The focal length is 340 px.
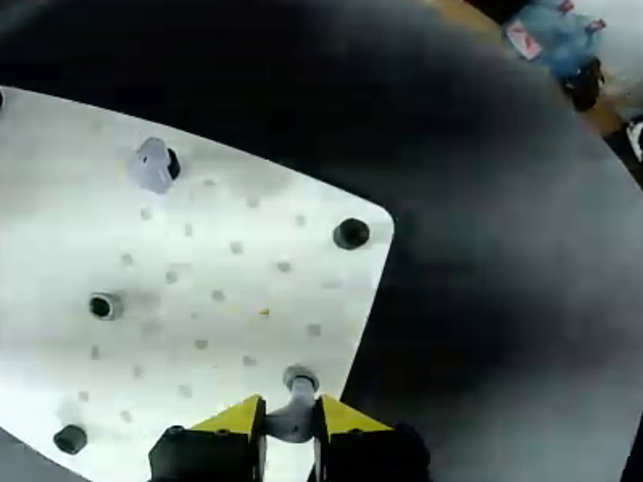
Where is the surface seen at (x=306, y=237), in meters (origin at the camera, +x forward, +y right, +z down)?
(0.139, -0.006, -0.001)

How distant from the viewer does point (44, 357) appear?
101 mm

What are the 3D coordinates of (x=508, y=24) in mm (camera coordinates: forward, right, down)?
(1339, 993, -1171)

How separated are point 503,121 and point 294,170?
15.1 cm

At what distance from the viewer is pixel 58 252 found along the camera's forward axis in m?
0.111

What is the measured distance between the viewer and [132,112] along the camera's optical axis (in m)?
0.137

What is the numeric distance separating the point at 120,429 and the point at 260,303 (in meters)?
0.080

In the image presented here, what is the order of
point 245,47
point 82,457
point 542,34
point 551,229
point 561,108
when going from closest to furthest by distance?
point 82,457, point 245,47, point 551,229, point 561,108, point 542,34

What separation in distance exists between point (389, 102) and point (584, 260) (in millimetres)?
181

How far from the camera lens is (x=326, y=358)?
0.131 meters

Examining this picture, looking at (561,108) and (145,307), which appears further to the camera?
(561,108)

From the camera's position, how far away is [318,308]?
0.441ft

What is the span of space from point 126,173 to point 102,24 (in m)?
0.115

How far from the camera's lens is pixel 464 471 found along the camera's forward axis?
0.471 ft

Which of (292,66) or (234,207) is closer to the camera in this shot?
(234,207)

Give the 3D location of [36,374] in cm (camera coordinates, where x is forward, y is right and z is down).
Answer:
(9.8, -12.0, 5.3)

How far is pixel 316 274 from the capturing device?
137 millimetres

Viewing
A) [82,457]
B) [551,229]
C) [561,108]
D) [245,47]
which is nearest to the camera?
[82,457]

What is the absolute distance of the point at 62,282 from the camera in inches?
4.30

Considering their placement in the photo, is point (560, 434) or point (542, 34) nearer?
point (560, 434)

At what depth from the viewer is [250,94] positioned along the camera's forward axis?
15.4cm

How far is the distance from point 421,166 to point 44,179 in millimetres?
183
